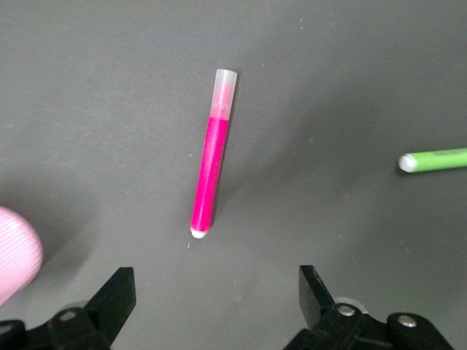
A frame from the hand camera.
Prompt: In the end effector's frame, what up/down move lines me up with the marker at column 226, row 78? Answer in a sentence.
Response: The gripper's vertical error to the marker at column 226, row 78, expressed in its own frame, is 133 mm up.

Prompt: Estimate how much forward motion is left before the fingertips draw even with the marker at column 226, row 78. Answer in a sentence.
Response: Along where the gripper points, the separation between its tips and the marker at column 226, row 78 is 63 mm.

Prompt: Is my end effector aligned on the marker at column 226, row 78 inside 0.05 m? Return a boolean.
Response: False

